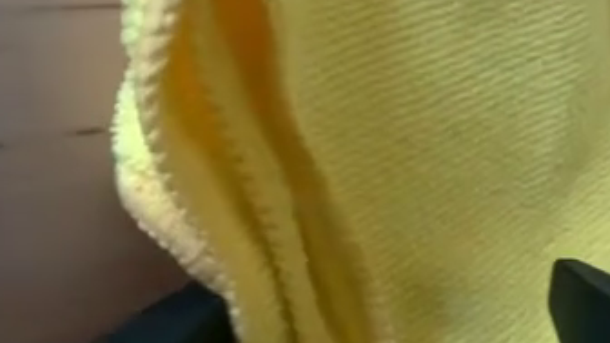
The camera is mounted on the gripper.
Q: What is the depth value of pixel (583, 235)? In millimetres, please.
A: 143mm
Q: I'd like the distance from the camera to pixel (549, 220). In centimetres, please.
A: 13.8cm
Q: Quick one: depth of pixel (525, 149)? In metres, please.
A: 0.134m
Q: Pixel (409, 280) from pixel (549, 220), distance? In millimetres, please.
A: 43mm
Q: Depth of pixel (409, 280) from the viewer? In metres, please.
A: 0.120m
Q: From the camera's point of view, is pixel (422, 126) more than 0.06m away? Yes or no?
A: Yes
